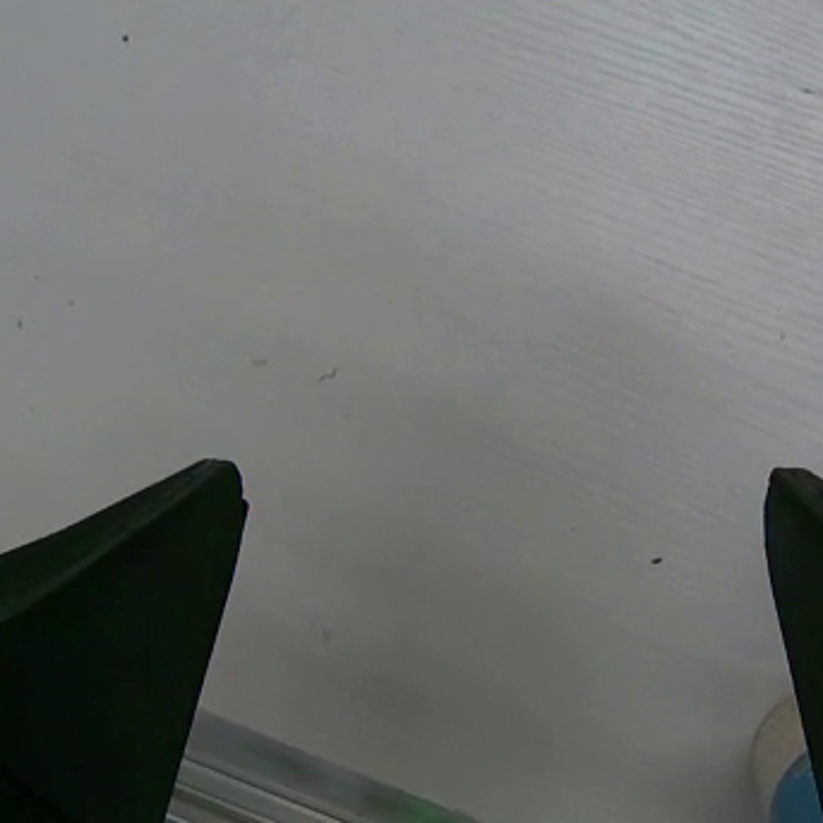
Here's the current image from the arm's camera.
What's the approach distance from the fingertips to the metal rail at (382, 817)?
In the pointing direction, the distance still to close between the jaws and the metal rail at (382, 817) is 0.7 in.

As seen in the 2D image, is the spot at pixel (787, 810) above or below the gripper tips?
The spot at pixel (787, 810) appears below the gripper tips in the 2D image.

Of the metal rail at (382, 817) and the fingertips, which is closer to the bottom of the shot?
The metal rail at (382, 817) is nearer the bottom of the shot than the fingertips.

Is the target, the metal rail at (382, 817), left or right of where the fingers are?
From the hand's current position, the metal rail at (382, 817) is to the left.

